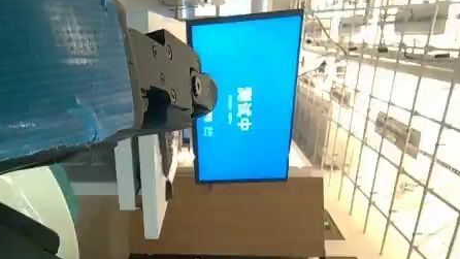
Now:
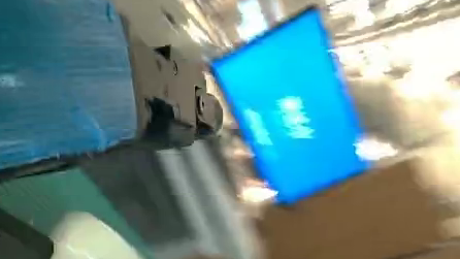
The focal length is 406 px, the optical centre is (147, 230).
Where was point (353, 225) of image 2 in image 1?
[254, 218]
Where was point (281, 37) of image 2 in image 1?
[261, 27]
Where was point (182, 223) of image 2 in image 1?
[106, 167]
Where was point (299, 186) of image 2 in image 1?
[224, 172]
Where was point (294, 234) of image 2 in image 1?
[202, 209]
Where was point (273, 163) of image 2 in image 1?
[210, 143]
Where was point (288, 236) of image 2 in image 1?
[196, 209]
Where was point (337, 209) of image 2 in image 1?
[246, 200]
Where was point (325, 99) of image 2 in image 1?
[276, 102]
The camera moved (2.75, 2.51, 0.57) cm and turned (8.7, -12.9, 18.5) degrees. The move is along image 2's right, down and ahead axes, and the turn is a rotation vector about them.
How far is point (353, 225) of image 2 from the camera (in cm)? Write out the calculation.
Same point in image 1: (254, 218)
Lens distortion: small
Corrected for the turn = (254, 218) rotated by (-8.7, 12.9, -18.5) degrees = (358, 229)
Parallax in x = 358 - 353 = 5 px, too small to triangulate
Depth ≈ 330.0 cm
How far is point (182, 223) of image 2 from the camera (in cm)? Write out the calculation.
Same point in image 1: (106, 167)
Lens distortion: small
Corrected for the turn = (106, 167) rotated by (-8.7, 12.9, -18.5) degrees = (188, 230)
Parallax in y = 230 - 223 = 7 px, too small to triangulate
Depth ≈ 168.6 cm
